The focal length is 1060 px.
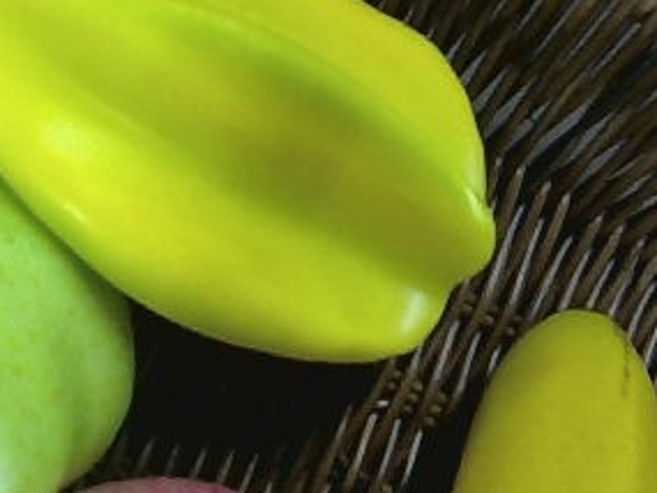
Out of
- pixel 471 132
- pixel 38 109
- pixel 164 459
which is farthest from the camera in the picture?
pixel 164 459

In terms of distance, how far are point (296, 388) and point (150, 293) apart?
7.0 centimetres

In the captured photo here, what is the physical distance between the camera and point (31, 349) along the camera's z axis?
0.516 feet

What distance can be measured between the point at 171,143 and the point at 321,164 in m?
0.03

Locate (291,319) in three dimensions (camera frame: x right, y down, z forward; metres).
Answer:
(-0.006, 0.012, 0.177)

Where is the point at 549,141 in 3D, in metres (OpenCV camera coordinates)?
(0.048, -0.023, 0.240)

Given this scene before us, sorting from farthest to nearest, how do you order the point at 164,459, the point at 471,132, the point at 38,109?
the point at 164,459 → the point at 471,132 → the point at 38,109

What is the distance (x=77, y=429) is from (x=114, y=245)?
0.03 metres

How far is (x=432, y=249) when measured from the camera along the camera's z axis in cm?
18.3

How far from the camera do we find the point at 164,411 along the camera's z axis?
225mm

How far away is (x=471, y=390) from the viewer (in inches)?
9.43

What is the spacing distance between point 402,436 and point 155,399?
0.06 meters

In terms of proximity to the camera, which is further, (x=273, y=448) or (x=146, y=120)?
(x=273, y=448)

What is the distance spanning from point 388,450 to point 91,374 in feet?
0.29

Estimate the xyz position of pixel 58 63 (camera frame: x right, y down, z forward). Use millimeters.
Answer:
(-43, -29, 165)

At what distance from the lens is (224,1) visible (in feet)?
0.56

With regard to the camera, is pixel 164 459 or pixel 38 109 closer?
pixel 38 109

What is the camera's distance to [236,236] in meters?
0.17

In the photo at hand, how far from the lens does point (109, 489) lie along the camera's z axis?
170 millimetres

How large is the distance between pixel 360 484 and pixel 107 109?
0.11 metres

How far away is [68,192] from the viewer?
0.539 feet

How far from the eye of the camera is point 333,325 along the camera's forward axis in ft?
0.59

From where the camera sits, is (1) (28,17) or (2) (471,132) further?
(2) (471,132)
